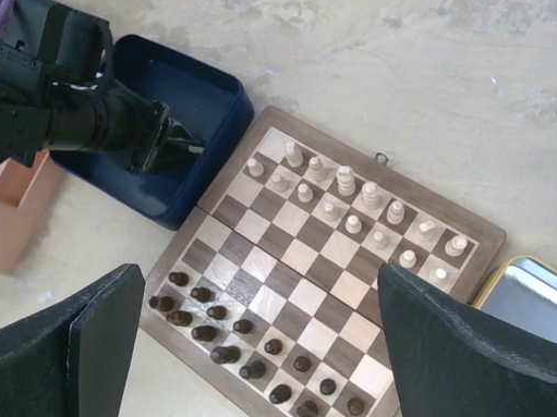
Could you tell me how far apart point (235,83) and point (75,31) really are? Answer: Looks like 0.208 m.
From this vantage point, how far off is point (265,24)? Answer: 0.611 m or so.
I'd like the distance from the camera to point (368,93). Answer: It's about 0.557 m away.
From where the camera stands, is point (256,121) or point (75,31) closer? Answer: That's point (75,31).
depth check: point (182,150) vs point (120,70), which is farther Answer: Point (120,70), by depth.
How long would a straight line from point (120,70) to point (182,150) be? Answer: 0.170 m
Point (235,83) is how far from the camera? Answer: Depth: 0.538 m.
